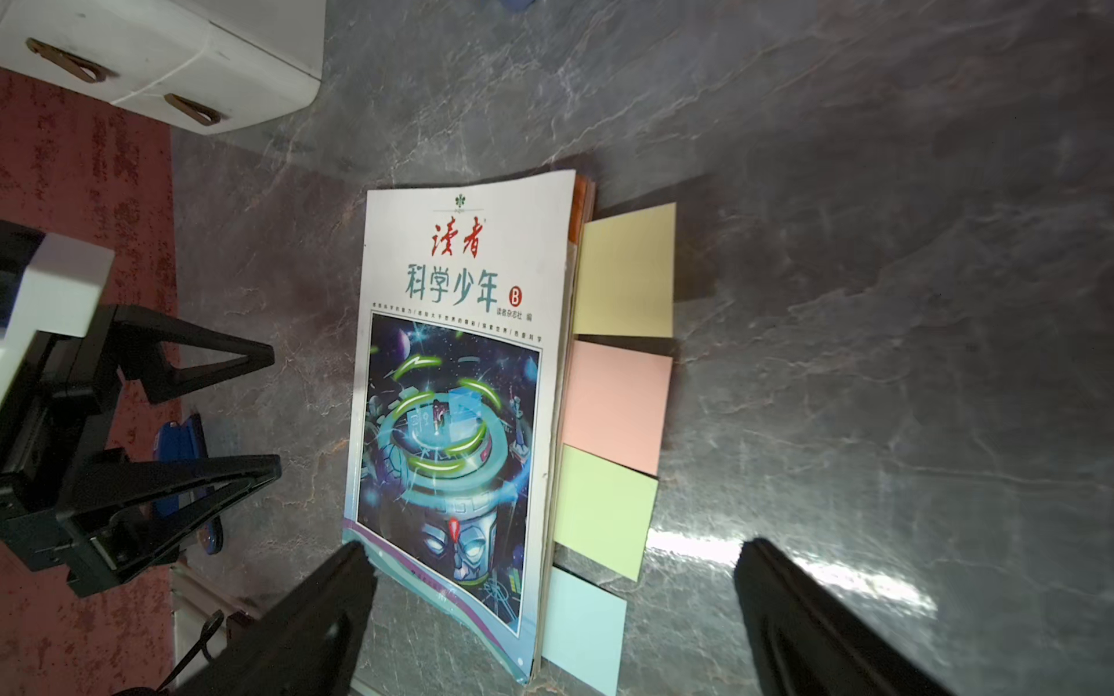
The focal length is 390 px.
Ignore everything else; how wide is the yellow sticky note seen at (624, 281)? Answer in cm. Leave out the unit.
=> 4.9
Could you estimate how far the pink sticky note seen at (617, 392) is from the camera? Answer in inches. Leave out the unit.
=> 7.7
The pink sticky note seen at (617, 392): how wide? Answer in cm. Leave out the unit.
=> 5.2
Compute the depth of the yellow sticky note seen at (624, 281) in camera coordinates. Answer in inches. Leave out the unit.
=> 7.7
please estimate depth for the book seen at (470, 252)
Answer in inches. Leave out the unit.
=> 9.9
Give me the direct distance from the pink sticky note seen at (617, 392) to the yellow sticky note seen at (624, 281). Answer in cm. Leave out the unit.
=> 5.2
